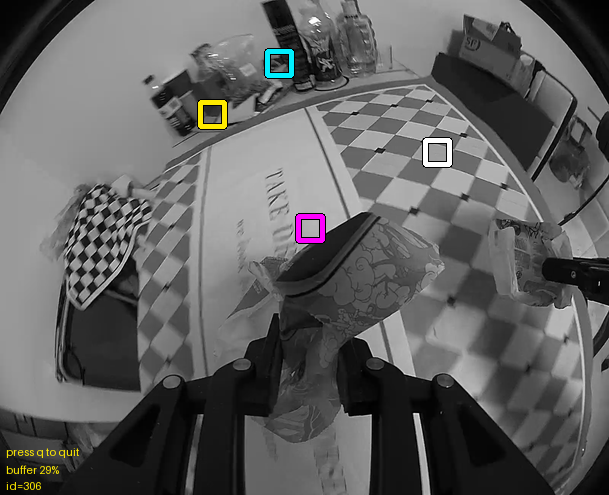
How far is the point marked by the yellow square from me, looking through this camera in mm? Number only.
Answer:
563
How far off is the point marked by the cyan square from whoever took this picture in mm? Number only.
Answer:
481
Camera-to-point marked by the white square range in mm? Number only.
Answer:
293
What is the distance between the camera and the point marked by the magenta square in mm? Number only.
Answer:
295
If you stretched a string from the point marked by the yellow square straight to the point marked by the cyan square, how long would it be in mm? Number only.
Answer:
248
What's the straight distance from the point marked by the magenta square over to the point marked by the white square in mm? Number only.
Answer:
235
